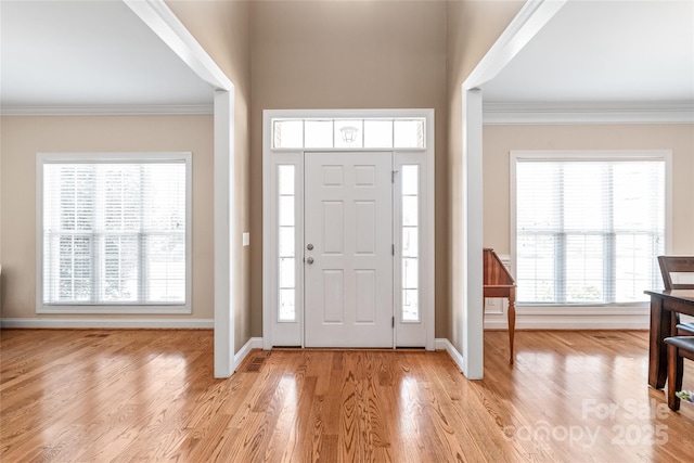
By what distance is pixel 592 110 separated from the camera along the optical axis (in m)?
4.89

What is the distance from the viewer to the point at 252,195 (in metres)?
4.14

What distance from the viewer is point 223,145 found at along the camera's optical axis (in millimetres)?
3383

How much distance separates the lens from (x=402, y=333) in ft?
13.5

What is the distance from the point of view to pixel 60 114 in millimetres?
5020

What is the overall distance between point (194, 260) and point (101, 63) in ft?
7.55

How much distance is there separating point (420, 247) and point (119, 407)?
2794 mm

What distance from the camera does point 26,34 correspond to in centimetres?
326

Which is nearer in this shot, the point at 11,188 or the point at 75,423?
the point at 75,423

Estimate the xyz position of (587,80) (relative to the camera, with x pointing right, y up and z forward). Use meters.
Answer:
(2.43, 1.53, 4.21)

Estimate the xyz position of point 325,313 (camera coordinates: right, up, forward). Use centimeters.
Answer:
(-21, -82, 413)

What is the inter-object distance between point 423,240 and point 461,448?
2.14 meters

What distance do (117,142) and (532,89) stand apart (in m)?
4.82

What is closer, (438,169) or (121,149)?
(438,169)

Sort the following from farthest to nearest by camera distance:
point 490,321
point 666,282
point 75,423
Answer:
1. point 490,321
2. point 666,282
3. point 75,423

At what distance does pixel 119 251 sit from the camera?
5074mm

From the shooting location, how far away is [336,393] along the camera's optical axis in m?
3.01

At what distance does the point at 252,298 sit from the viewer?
163 inches

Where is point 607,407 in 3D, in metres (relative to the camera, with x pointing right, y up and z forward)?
(1.76, -1.18, 2.80)

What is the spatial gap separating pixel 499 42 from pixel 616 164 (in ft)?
10.7

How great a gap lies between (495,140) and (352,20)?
2.16 metres

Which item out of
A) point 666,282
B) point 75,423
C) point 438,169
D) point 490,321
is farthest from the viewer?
point 490,321
